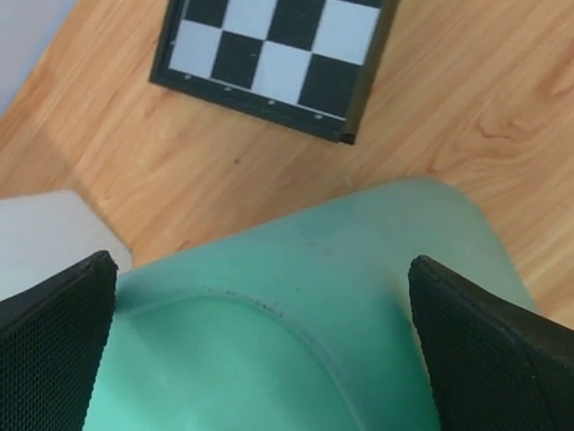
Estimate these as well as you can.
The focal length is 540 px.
Relative to pixel <510, 260>, pixel <132, 196> is further back by 116 millimeters.
The distance from the camera to pixel <34, 20> comes out to 454 millimeters.
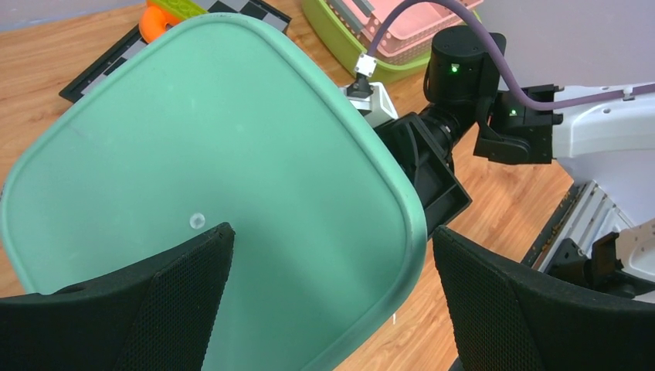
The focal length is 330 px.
Relative to pixel <279, 212>, pixel <600, 253> is further back by 358 millimeters.
The distance from the camera to pixel <430, 321> comes out to 475 millimeters.
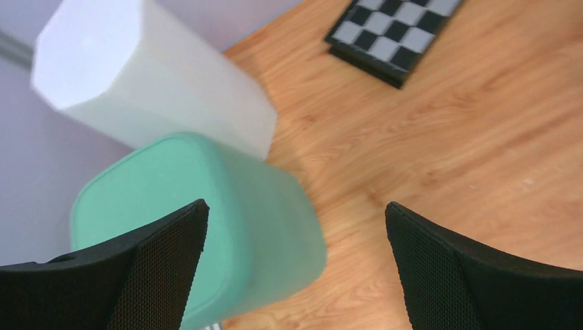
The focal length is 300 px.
Relative to pixel <254, 243>, pixel <157, 128> is further back by 97 millimeters.
The distance from the camera to pixel <234, 136> comes out to 447 millimeters.
